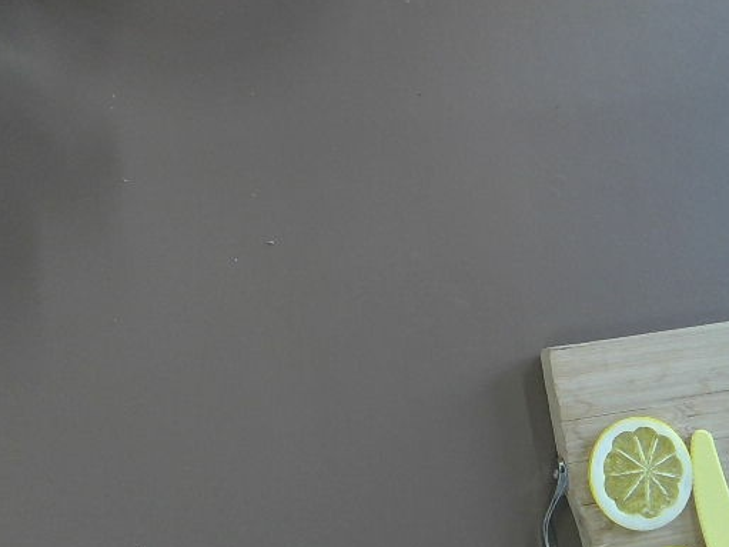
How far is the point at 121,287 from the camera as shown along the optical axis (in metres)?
0.379

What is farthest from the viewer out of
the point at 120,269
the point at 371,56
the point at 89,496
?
the point at 371,56

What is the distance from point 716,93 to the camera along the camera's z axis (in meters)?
0.422

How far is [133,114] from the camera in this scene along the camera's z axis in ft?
1.308

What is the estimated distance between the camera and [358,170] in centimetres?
40.0

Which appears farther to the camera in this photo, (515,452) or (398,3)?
(398,3)

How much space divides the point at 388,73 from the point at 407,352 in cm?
17.3

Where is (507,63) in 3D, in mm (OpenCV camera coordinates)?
(91, -134, 418)

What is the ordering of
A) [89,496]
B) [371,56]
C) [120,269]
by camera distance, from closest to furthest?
[89,496] → [120,269] → [371,56]

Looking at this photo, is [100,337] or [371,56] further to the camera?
[371,56]

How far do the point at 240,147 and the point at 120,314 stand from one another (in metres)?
0.118

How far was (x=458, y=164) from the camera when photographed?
15.88 inches

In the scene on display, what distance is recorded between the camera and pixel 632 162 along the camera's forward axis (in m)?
0.410

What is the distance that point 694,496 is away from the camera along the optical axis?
0.354m

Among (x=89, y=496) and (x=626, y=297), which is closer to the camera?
(x=89, y=496)

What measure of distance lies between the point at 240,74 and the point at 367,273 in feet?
0.475

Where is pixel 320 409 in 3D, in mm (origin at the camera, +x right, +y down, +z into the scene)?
(-24, 75, 372)

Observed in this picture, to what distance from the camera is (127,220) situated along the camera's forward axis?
387mm

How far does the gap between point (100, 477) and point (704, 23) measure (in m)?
0.465

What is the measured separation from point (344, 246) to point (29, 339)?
179mm

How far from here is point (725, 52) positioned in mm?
428

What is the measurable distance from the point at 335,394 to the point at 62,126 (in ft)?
0.733

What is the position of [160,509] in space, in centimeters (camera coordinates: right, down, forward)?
(-10.7, 12.4, 35.8)
